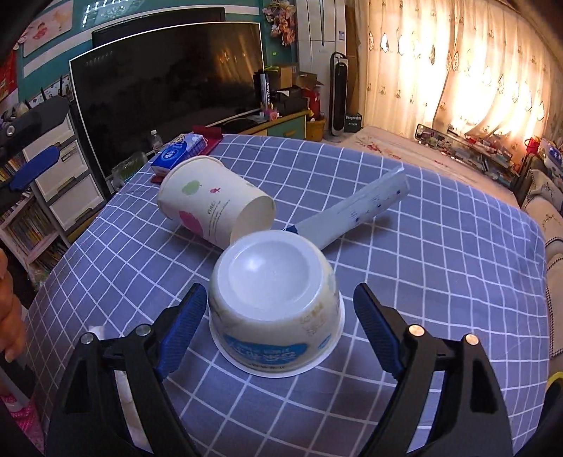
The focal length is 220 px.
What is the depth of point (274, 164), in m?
0.28
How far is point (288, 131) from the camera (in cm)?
173.0
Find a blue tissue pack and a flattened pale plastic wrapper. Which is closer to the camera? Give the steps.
Blue tissue pack: at (179, 149), depth: about 28.7 cm
Flattened pale plastic wrapper: at (355, 211), depth: about 17.7 cm
Comparison: 17.7 < 28.7
Closer to the camera: flattened pale plastic wrapper
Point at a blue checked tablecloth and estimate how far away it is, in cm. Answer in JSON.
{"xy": [422, 281], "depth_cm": 15.5}
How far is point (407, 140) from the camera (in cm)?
179.4
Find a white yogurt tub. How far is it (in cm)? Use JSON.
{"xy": [274, 299], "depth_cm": 9.9}
